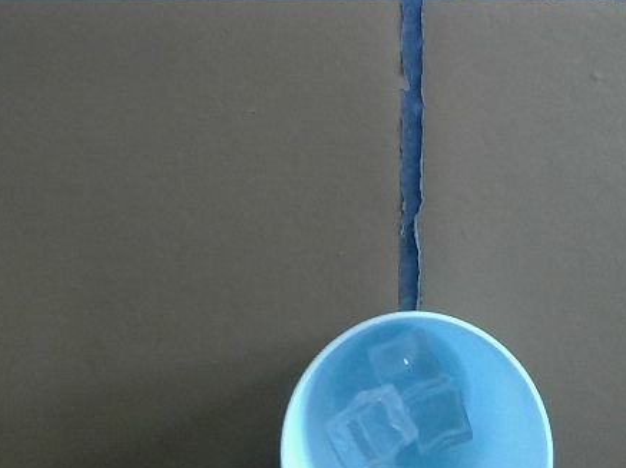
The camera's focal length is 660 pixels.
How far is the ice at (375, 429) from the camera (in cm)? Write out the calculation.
True size ~ 3.1 cm
Edges: (336, 449), (408, 413)
Size in the image = sqrt((408 - 336)**2 + (449 - 413)**2) = 80 px
Depth = focal length * true size / size in the image = 660 * 3.1 / 80 = 25.6 cm
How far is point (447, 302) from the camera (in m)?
0.274
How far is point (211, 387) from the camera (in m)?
0.271
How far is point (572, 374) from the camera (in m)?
0.269
